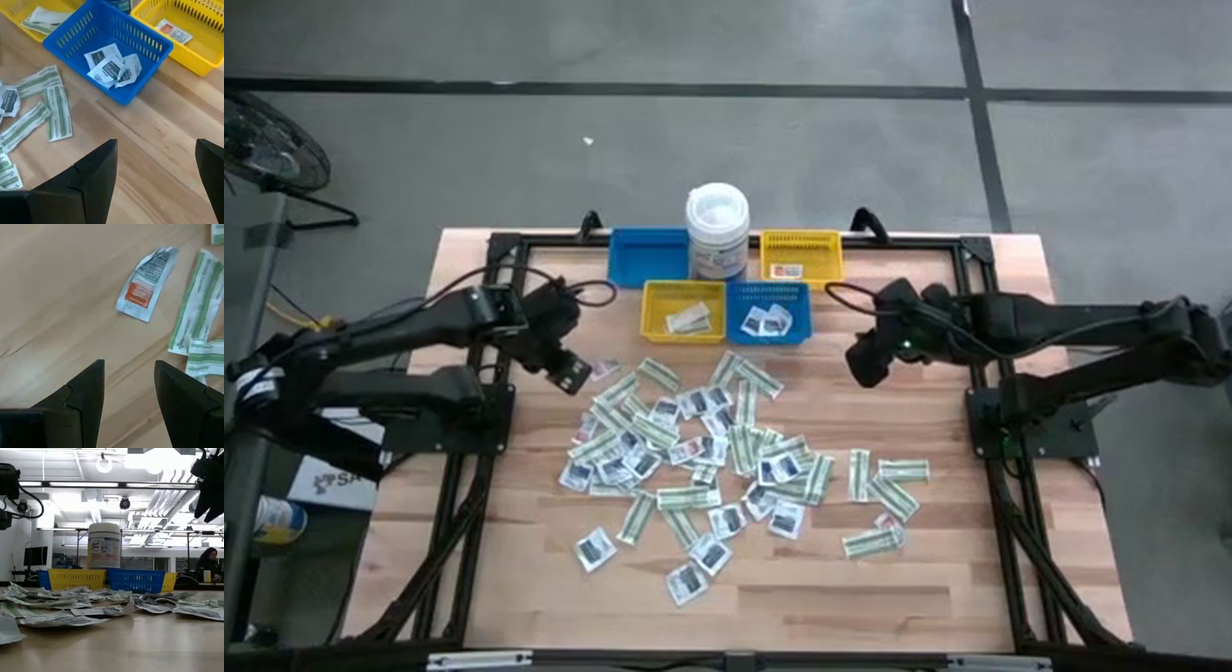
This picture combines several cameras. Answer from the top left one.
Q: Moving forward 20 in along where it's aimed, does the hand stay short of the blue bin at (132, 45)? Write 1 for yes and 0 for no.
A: 0
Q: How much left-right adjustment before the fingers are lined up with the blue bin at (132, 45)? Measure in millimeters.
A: Left by 24 mm
